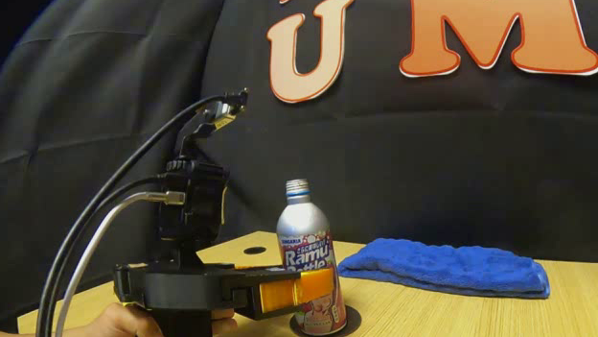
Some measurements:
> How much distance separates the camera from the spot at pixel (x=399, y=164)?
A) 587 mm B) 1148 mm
A
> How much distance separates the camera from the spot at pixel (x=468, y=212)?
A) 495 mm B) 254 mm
A
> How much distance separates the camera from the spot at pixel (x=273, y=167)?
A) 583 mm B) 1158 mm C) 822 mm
C
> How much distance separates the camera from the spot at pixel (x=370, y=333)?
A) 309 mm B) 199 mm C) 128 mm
A
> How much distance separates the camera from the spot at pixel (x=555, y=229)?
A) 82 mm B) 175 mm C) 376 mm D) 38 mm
C
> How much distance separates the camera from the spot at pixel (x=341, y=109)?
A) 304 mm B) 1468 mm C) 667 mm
C
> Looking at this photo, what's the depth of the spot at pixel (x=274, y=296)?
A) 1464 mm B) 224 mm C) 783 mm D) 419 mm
B
